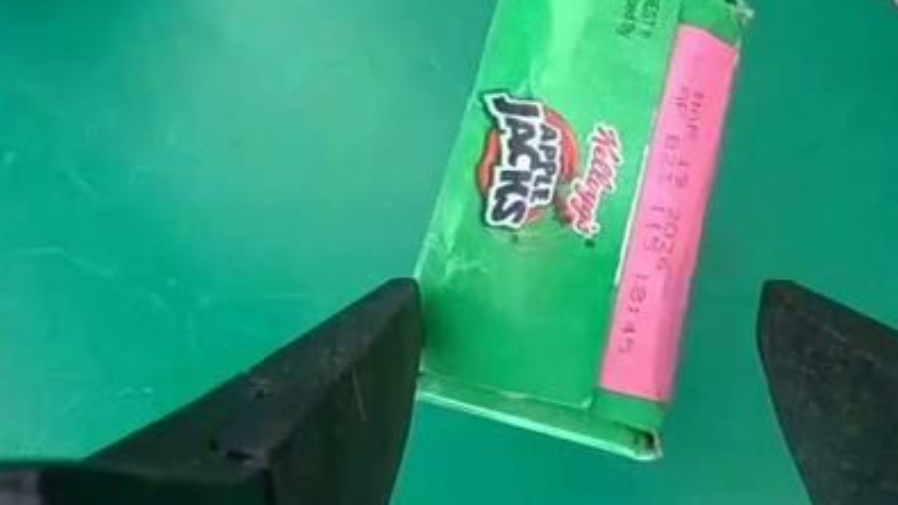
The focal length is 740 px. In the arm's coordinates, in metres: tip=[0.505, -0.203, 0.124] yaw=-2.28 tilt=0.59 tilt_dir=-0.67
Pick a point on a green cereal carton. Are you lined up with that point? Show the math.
Green cereal carton: pixel (587, 205)
Where the gripper would land: (592, 310)
Gap right in the picture ≈ 0.000 m
Gap up in the picture ≈ 0.016 m
Picture right, in the arm's axes = (cos(yaw), sin(yaw)) = (cos(-2.28), sin(-2.28)) = (-0.651, -0.759)
Picture up, in the arm's axes = (-sin(yaw), cos(yaw)) = (0.759, -0.651)
Move = gap right × picture right + gap up × picture up = 0.000 × (-0.651, -0.759) + 0.016 × (0.759, -0.651) = (0.012, -0.010) m
Target = tip + move = (0.505, -0.203) + (0.012, -0.010) = (0.517, -0.213) m
Distance to move = √(0.012² + (-0.010)²) = 0.016 m
Lined up (within 0.02 m)? 0.016 < 0.02, so yes
